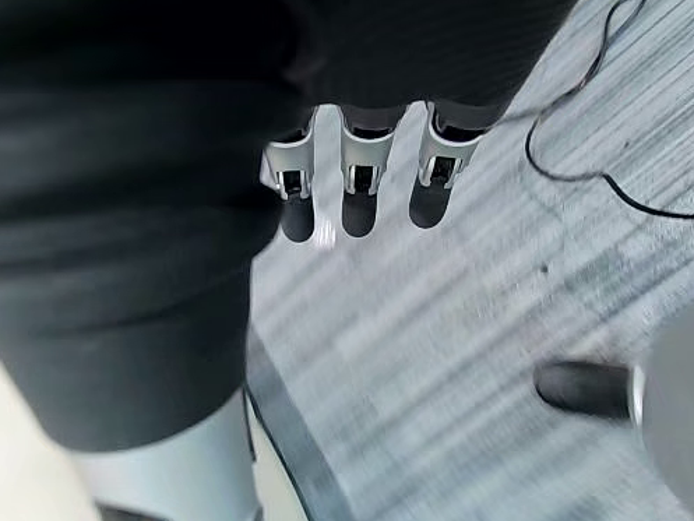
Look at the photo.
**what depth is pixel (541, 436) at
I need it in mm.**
557

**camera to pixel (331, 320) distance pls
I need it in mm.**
705

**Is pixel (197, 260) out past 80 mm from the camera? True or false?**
False.

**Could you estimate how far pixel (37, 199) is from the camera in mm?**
45

